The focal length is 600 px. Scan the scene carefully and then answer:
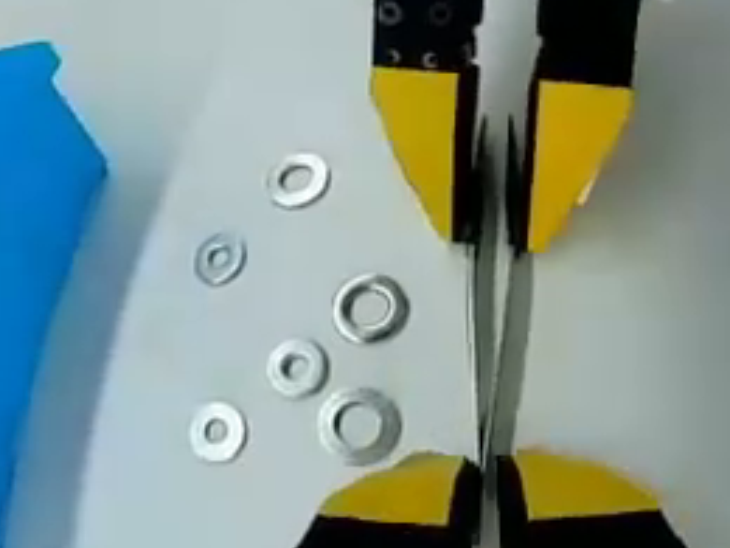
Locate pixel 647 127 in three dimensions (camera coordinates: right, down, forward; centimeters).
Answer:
(8.4, -4.3, 16.0)

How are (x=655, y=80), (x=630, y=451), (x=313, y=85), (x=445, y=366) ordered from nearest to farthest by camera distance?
1. (x=630, y=451)
2. (x=445, y=366)
3. (x=655, y=80)
4. (x=313, y=85)

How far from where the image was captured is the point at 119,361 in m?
0.162

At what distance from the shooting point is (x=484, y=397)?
0.135m

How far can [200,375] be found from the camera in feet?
0.505

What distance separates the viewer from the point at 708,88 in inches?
6.37

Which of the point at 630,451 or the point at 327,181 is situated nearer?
the point at 630,451

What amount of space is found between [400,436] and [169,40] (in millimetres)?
190

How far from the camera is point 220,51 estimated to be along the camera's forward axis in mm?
219

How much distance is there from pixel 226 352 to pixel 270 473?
3.5cm

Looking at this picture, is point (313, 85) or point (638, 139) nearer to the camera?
point (638, 139)

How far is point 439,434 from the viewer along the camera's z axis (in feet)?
0.438

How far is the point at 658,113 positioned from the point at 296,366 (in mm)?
130

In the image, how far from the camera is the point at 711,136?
0.504 feet

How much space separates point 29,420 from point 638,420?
0.558ft

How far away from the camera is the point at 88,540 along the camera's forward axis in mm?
138

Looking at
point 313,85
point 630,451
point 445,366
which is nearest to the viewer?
point 630,451

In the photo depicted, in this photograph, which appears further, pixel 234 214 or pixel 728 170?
pixel 234 214

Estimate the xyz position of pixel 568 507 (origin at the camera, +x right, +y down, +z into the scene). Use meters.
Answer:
(0.030, 0.038, 0.086)

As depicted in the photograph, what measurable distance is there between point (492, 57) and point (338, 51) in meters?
0.056

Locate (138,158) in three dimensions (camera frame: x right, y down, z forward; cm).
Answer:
(-8.2, -3.8, 19.9)

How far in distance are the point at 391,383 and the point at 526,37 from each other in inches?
5.01

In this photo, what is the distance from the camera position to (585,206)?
0.501 feet
